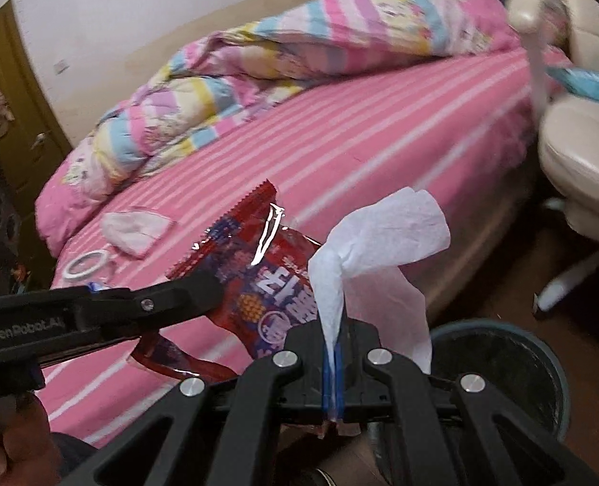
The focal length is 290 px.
Is there a rolled quilt in view?
yes
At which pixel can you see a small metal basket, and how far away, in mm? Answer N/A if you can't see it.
N/A
Where in the image do you see a white tissue, and how far from the camera (in mm)? Answer N/A if you can't see it.
(386, 234), 130 mm
dist the white cloth near (138, 227) to point (471, 245)? [mm] Just the number. Answer N/A if you can't see it.
619
